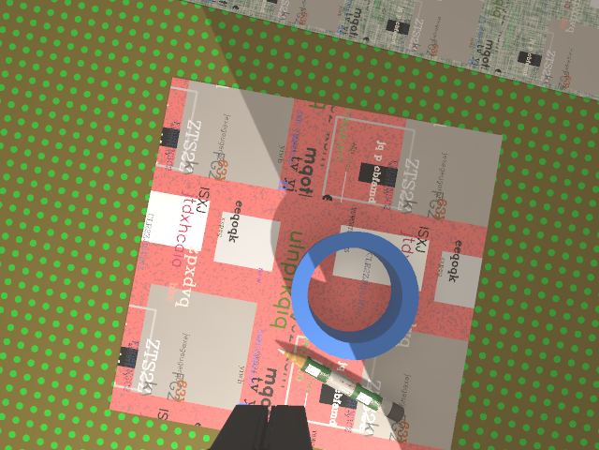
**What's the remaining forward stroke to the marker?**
26.6cm

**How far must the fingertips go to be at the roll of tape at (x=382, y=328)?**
25.9cm

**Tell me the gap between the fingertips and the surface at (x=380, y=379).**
29.8cm

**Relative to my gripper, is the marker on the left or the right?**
right

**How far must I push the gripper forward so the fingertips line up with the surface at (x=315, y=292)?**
28.0cm

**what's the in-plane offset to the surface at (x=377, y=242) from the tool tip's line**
6.9cm to the right, 5.9cm up

